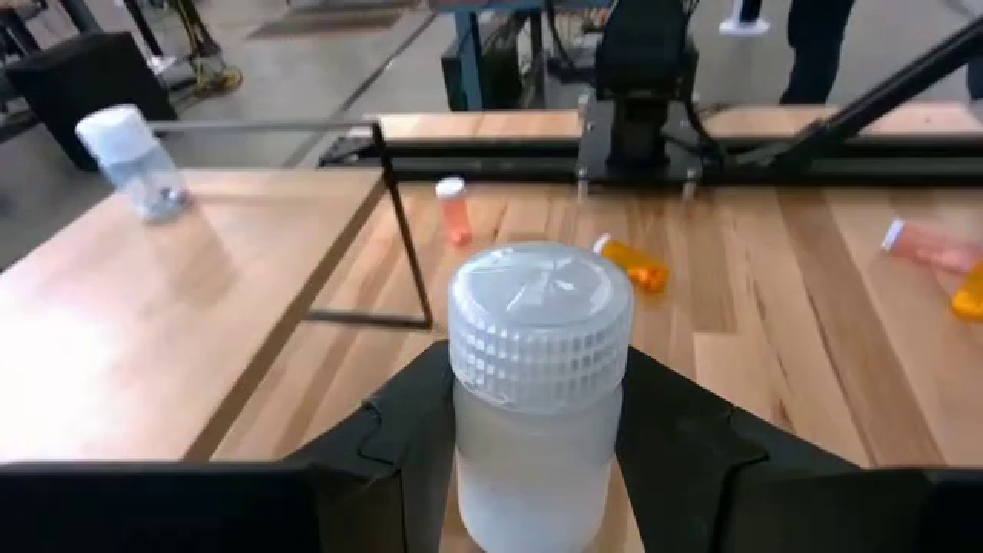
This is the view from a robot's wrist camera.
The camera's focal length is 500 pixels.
If you ran a tape measure from the lens to each object, which of the cap @ (x=541, y=301) or the white bottle @ (x=114, y=132) would give the smaller reading? -> the cap
With the camera turned upside down around its lens axis, which side of the white bottle @ (x=114, y=132) would the pink medicine bottle @ (x=452, y=194) be on, left or right? -> left
Suppose a coordinate system puts the white bottle @ (x=114, y=132) at a higher x than the pink medicine bottle @ (x=452, y=194). Toward which image side, right or left, does x increase? -> left
If a background remover erased everything farther away than the nearer of the white bottle @ (x=114, y=132) and the cap @ (x=541, y=301), would the white bottle @ (x=114, y=132) be erased? -> yes
